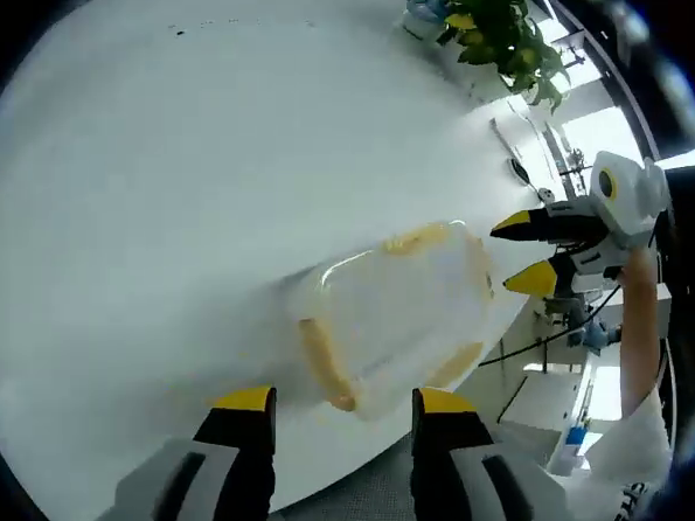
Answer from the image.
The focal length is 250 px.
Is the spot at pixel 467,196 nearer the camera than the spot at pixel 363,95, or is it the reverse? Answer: The spot at pixel 363,95.
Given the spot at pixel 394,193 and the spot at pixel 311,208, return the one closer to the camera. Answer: The spot at pixel 311,208.
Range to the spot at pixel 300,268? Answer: 19.9 cm.
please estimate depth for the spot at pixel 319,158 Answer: 22.2 cm.
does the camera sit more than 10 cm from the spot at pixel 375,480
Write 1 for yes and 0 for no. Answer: 1
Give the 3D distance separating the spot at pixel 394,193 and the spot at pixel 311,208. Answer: 10.0 cm.
